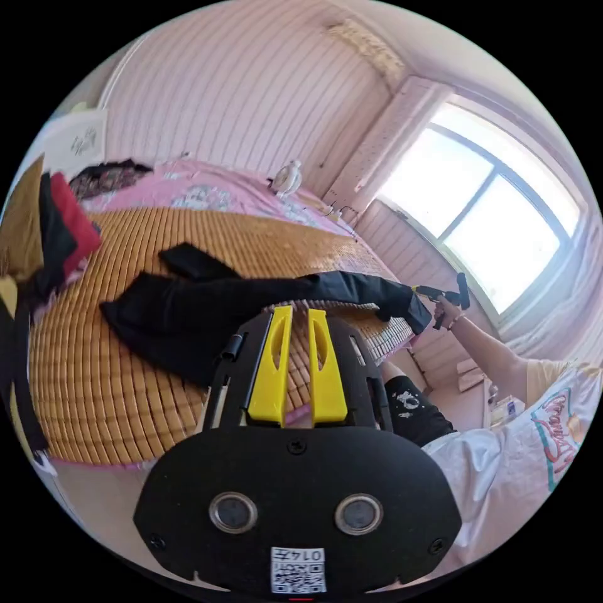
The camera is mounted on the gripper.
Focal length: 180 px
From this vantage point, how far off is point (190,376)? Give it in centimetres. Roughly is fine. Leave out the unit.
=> 29
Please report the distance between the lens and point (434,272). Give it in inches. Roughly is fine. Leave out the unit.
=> 58
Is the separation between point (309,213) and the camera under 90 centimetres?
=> no
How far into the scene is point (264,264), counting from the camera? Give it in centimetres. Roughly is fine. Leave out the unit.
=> 63
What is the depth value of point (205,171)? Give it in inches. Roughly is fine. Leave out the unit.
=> 39
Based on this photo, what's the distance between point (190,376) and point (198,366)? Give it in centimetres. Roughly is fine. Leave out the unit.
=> 3
